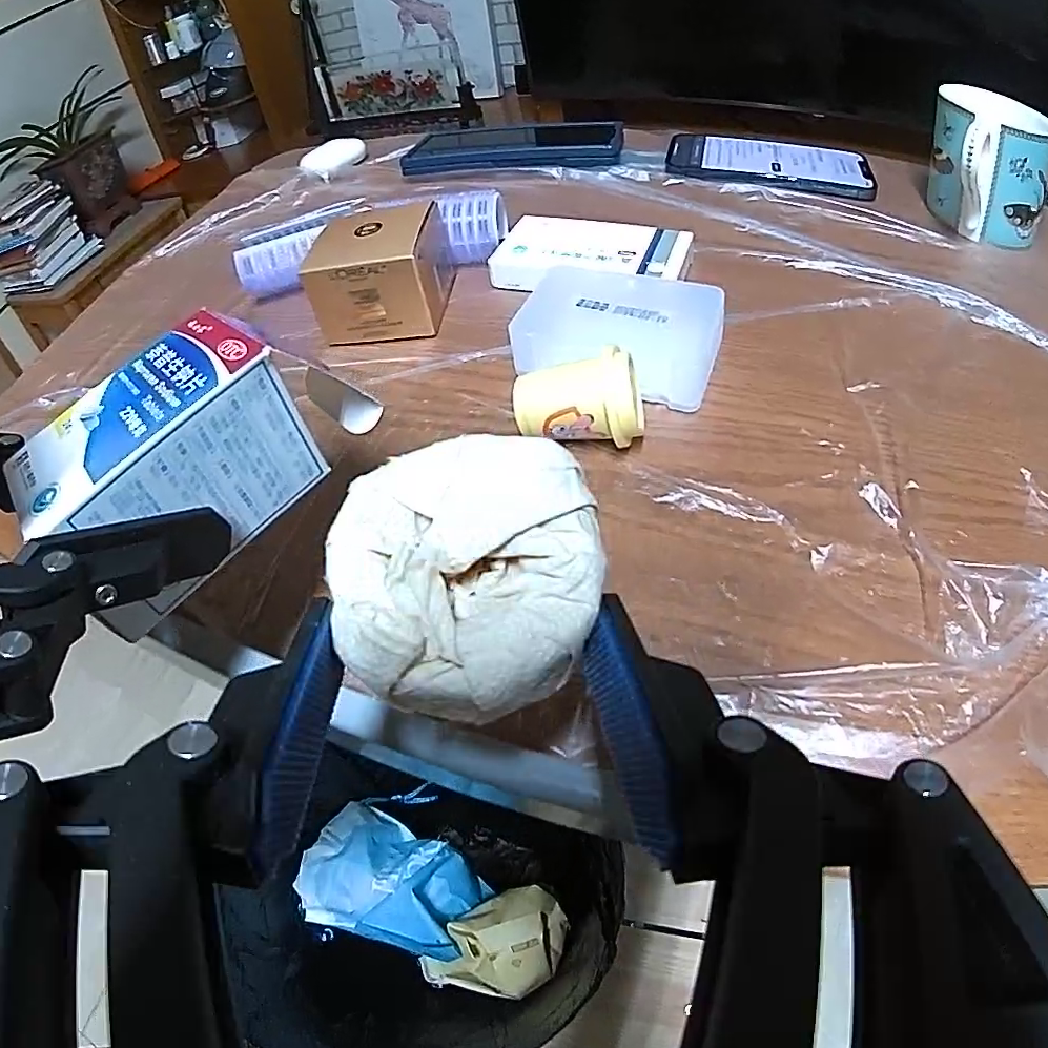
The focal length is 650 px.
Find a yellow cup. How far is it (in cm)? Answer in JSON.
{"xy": [583, 402], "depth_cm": 21.8}
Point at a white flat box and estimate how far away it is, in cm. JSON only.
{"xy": [589, 253], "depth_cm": 29.9}
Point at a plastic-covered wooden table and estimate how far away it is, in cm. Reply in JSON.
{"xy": [865, 490], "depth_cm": 19.6}
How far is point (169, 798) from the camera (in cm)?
6.2
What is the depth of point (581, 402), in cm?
21.8
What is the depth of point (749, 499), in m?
0.206
